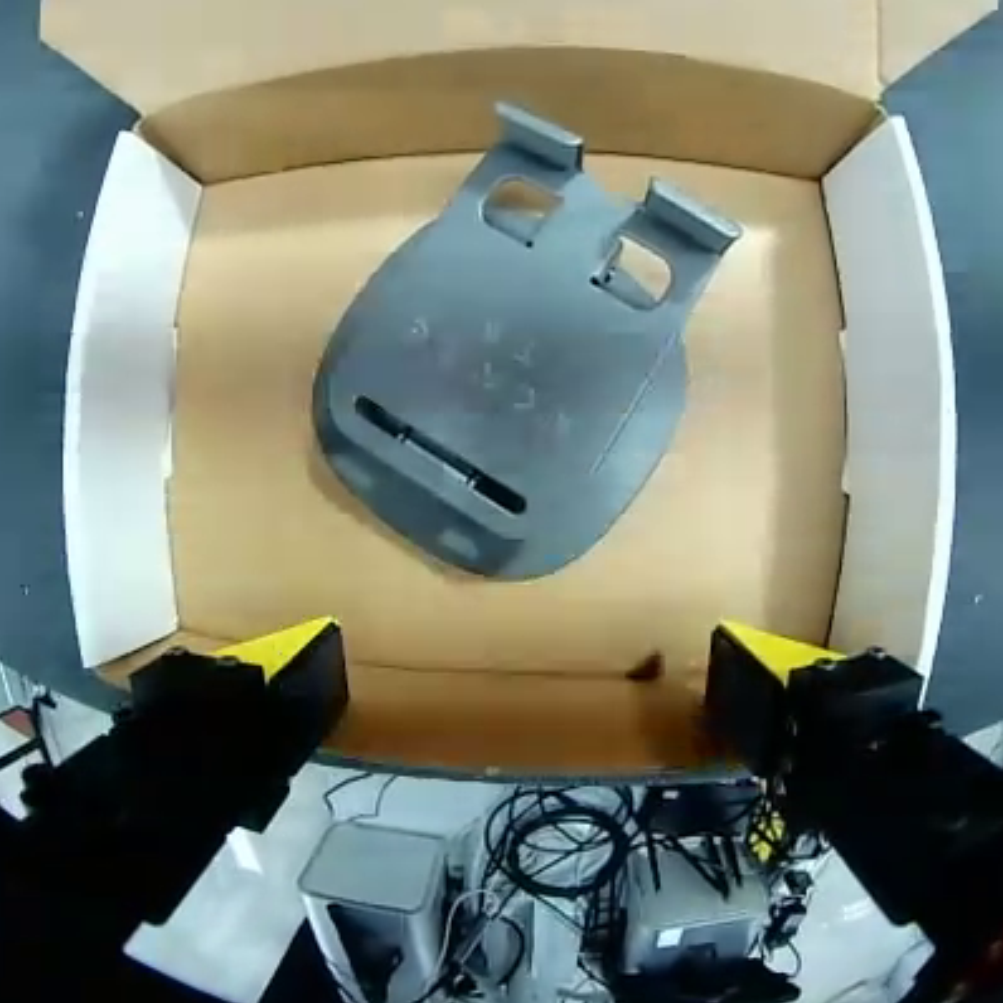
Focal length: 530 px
Q1. How wide does the hand have to open to take the stand located at <515, 389>? Round it.
A1. about 7 cm

Q2. How far off is the stand located at <515, 389> from whoever took this picture? Round it.
A2. about 10 cm

